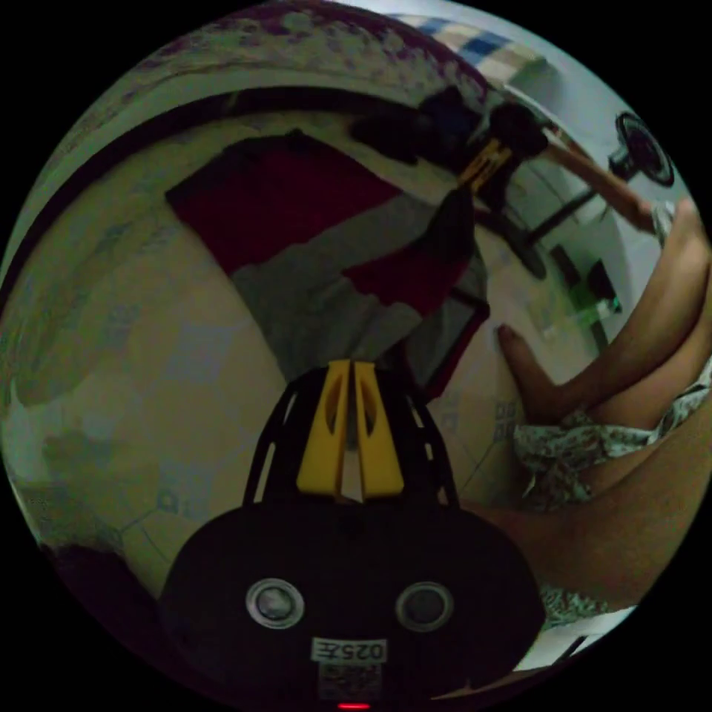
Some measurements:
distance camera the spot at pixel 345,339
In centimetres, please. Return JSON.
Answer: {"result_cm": 30.5}
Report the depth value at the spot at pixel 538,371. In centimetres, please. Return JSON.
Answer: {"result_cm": 37.5}
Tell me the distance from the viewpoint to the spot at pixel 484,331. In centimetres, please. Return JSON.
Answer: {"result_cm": 42.6}
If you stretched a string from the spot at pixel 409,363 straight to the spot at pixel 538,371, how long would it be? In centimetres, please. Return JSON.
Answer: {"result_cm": 33.7}
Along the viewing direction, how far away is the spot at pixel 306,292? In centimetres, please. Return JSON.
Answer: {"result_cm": 31.1}
